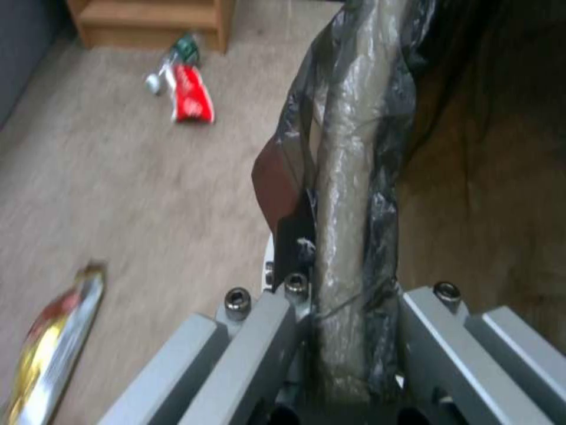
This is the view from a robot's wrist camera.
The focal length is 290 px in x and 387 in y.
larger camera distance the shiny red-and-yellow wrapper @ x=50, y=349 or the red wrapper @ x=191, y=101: the red wrapper
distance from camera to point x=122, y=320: 16.6 in
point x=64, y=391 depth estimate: 14.6 in
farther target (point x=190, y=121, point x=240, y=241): point x=190, y=121
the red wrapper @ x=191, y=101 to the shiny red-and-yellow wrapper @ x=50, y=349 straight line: 16.8 in
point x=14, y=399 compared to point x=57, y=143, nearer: point x=14, y=399
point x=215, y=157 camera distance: 23.5 in
